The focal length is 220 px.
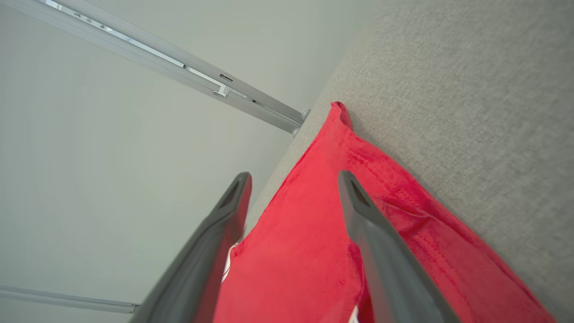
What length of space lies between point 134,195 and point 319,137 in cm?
59.3

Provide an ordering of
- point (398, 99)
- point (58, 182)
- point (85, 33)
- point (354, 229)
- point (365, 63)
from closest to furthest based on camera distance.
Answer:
point (354, 229), point (398, 99), point (365, 63), point (85, 33), point (58, 182)

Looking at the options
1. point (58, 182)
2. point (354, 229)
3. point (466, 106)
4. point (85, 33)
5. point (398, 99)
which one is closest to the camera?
point (354, 229)

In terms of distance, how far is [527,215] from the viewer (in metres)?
0.090

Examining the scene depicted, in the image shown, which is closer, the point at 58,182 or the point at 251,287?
the point at 251,287

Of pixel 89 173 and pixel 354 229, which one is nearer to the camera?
pixel 354 229

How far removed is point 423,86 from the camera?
0.160m

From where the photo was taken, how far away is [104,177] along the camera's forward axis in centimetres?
57.0

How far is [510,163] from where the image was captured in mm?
101

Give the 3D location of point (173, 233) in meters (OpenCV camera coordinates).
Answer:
(-0.357, 0.232, 0.693)

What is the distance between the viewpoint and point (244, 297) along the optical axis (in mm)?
270

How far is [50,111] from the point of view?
0.473 m

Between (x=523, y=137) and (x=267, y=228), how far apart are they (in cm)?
25.4

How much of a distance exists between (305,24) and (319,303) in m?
0.516

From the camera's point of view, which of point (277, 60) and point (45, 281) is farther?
point (45, 281)

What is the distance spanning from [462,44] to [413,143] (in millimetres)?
76

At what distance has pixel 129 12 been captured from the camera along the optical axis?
41.2cm

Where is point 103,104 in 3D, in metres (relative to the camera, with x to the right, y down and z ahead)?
(-0.418, -0.129, 0.489)

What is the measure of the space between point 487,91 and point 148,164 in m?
0.664

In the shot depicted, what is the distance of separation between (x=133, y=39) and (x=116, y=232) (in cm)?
54.8

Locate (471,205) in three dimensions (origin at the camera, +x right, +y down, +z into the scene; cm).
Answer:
(9.3, 2.3, 10.9)

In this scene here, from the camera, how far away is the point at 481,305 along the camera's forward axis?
0.089 meters

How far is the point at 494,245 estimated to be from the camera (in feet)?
0.314
